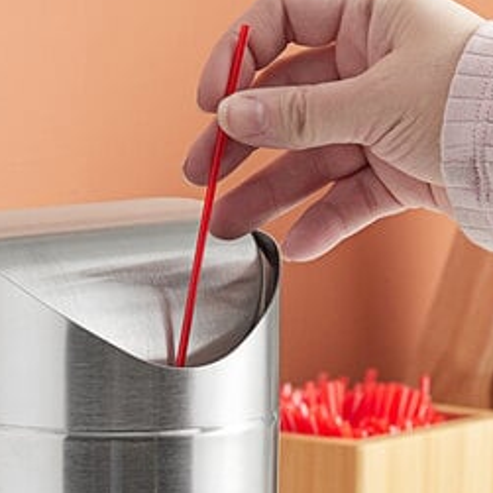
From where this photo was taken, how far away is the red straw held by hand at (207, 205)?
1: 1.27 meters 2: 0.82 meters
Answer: 1
